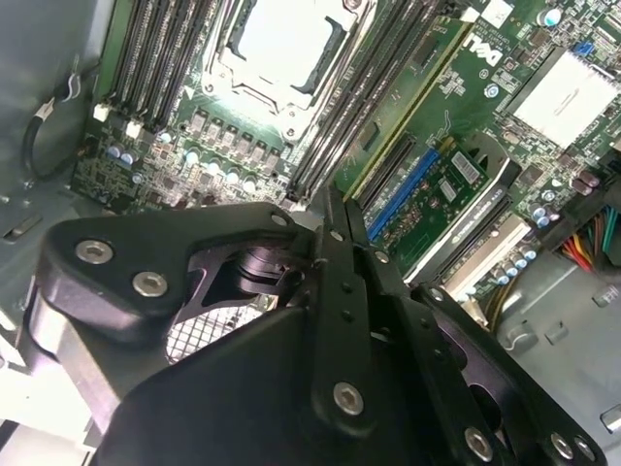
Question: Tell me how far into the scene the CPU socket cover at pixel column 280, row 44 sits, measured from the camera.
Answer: Roughly 8.4 inches.

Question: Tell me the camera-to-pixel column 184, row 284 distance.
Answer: Approximately 3.1 inches.

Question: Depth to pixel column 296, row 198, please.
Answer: It's about 10.3 inches away.

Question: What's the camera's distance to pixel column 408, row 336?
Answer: Somewhere near 3.6 inches.

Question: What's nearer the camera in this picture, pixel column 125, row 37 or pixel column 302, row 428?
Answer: It looks like pixel column 302, row 428 is nearer.

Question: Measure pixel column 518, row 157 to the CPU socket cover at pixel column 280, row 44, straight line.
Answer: The distance is about 6.6 inches.

